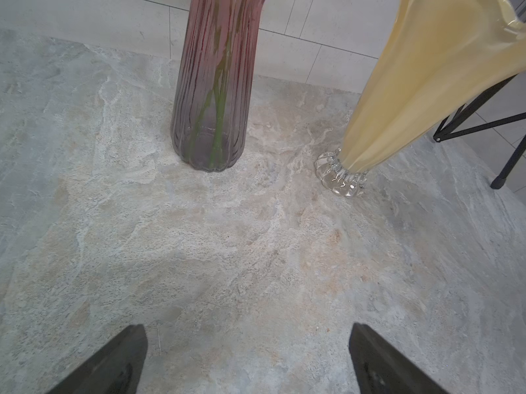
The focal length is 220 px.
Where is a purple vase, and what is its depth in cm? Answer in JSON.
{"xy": [210, 112], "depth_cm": 24.9}
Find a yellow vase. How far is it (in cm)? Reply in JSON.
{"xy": [458, 44], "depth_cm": 18.6}
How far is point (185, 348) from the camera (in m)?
0.195
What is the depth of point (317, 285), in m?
0.260
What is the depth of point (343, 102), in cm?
52.6
